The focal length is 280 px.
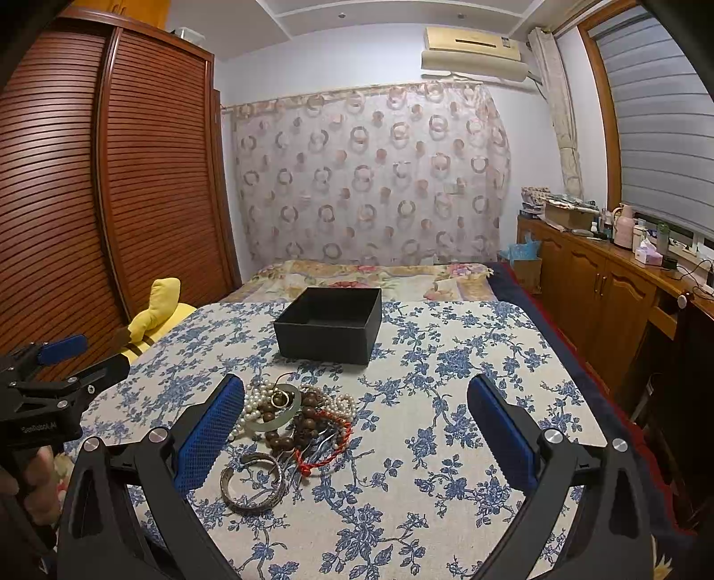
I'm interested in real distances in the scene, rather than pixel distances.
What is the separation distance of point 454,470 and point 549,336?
83.8cm

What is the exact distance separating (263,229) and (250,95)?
1288 mm

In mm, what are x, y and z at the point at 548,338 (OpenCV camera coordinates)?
(668, 130, 776)

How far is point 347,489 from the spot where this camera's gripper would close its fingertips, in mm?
139

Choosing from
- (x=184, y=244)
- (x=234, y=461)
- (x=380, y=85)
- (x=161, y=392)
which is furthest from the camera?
(x=380, y=85)

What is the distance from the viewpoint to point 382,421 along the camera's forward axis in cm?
26.3

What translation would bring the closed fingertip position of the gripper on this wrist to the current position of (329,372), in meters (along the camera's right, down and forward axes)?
(-0.035, 0.055, 0.216)

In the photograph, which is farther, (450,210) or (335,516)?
(450,210)

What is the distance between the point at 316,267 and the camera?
5.246 feet

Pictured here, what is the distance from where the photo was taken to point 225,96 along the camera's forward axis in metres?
1.789

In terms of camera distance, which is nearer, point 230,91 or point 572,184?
point 572,184

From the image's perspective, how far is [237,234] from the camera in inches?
89.33

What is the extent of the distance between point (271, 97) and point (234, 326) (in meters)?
2.276

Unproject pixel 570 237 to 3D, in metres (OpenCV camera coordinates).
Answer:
(1.273, -0.379, 1.235)

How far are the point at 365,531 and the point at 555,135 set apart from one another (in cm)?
273.1

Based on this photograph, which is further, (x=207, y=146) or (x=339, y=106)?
(x=339, y=106)

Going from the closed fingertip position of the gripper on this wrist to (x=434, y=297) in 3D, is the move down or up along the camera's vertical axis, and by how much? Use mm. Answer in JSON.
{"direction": "up", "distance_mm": 54}

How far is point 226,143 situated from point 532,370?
261.5 cm

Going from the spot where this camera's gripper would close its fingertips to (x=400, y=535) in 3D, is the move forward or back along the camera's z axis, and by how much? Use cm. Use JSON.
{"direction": "forward", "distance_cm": 1.9}

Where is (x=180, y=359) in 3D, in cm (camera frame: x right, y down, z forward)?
(-29.0, 9.7, 38.1)

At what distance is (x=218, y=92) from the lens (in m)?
1.701

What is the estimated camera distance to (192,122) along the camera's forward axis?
3.155 feet

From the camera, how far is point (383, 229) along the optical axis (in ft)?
7.143

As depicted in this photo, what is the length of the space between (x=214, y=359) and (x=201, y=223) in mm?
1076

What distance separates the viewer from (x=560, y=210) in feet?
4.343

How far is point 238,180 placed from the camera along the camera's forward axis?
211.1 cm

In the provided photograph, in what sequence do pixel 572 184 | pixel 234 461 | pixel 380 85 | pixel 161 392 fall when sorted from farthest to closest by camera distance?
1. pixel 380 85
2. pixel 572 184
3. pixel 161 392
4. pixel 234 461
